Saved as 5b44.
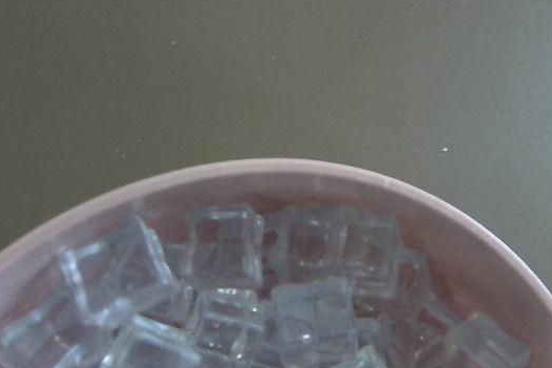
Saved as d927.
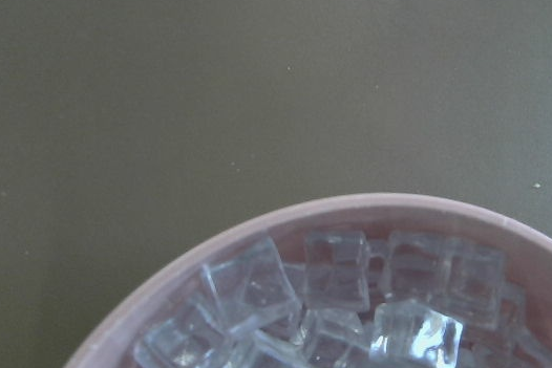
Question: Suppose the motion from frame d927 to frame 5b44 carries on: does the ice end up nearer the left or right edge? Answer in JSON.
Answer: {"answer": "left"}

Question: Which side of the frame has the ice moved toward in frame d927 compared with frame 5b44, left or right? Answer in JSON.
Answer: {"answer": "right"}

